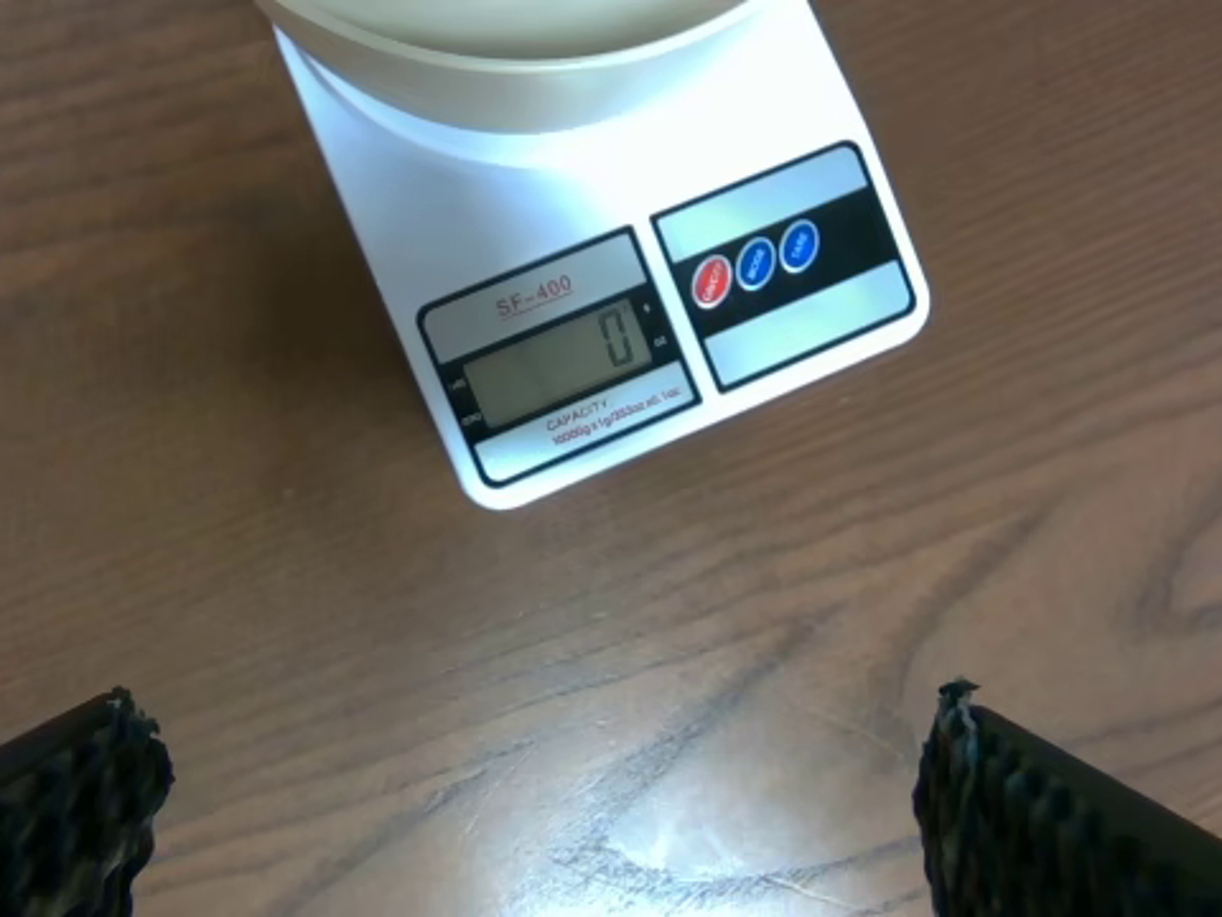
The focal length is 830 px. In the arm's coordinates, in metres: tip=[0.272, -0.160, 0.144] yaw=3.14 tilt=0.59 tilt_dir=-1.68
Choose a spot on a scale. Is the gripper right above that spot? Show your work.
Scale: pixel (645, 266)
Spot straight below the gripper: (504, 641)
Gap right in the image ≈ 0.038 m
Gap up in the image ≈ 0.107 m
Image right, in the arm's axes = (cos(yaw), sin(yaw)) = (cos(3.14), sin(3.14)) = (-1.000, 0.002)
Image up, in the arm's axes = (-sin(yaw), cos(yaw)) = (-0.002, -1.000)
Move = gap right × image right + gap up × image up = 0.038 × (-1.000, 0.002) + 0.107 × (-0.002, -1.000) = (-0.038, -0.107) m
Target = tip + move = (0.272, -0.160) + (-0.038, -0.107) = (0.234, -0.267) m
Distance to move = √((-0.038)² + (-0.107)²) = 0.114 m
Lined up (within 0.02 m)? 0.114 ≥ 0.02, so no
